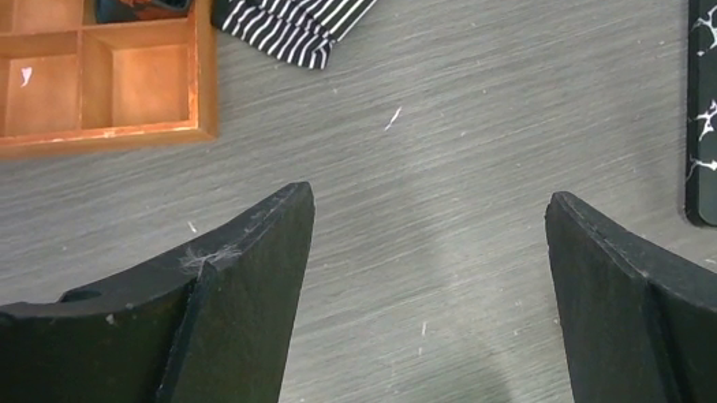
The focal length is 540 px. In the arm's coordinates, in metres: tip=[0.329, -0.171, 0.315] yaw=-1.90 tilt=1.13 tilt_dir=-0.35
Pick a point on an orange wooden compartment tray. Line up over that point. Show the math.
Orange wooden compartment tray: pixel (85, 85)
Going straight down, the gripper lands at: (414, 245)
Gap right in the image ≈ -0.259 m
Gap up in the image ≈ 0.117 m
Image right, in the arm's axes = (cos(yaw), sin(yaw)) = (cos(-1.90), sin(-1.90)) = (-0.323, -0.946)
Image up, in the arm's axes = (-sin(yaw), cos(yaw)) = (0.946, -0.323)
Move = gap right * image right + gap up * image up = -0.259 * (-0.323, -0.946) + 0.117 * (0.946, -0.323) = (0.194, 0.207) m
Goal = tip + move = (0.329, -0.171) + (0.194, 0.207) = (0.523, 0.036) m
Length of the move = sqrt(0.194^2 + 0.207^2) = 0.284 m
Lined up to begin with (within 0.02 m)? 0.284 >= 0.02, so no
